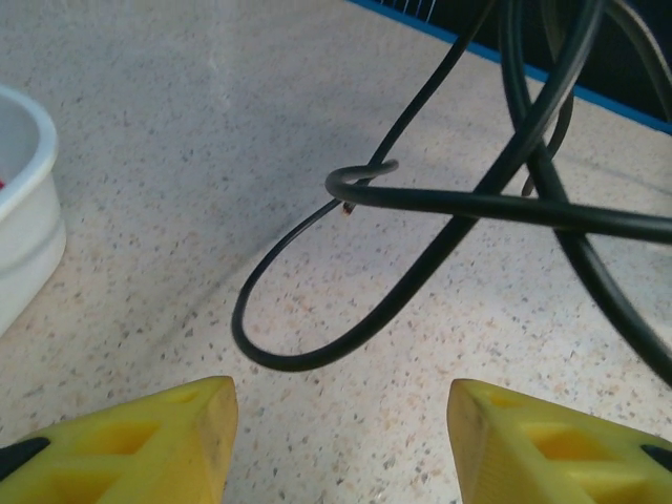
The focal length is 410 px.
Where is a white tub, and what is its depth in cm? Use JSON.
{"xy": [32, 219], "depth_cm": 14.8}
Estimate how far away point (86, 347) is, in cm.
17.0
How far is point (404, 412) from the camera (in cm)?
17.8
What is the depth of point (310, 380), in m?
0.180
